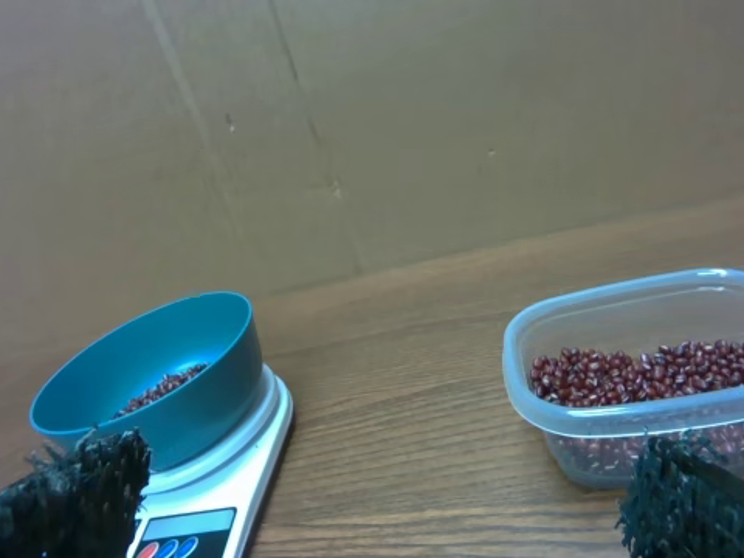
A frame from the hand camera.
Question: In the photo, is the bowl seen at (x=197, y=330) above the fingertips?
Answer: yes

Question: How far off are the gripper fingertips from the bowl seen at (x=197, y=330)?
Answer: 40.4 cm

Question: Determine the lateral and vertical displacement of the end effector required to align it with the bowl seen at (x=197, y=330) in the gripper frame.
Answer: 18.1 cm to the left; 16.3 cm down

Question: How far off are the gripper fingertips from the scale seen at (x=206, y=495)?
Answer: 30.0 cm

